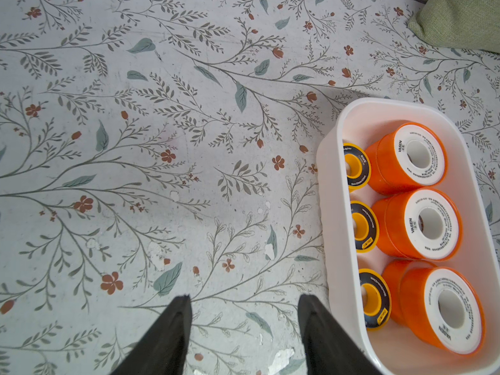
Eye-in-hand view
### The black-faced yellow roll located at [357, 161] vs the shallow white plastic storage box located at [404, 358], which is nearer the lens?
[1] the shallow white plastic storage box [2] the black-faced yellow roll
1

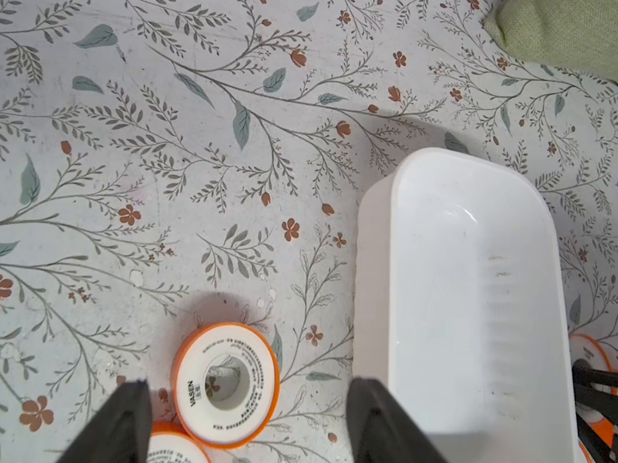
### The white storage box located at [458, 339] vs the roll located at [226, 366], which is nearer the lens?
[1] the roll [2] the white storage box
1

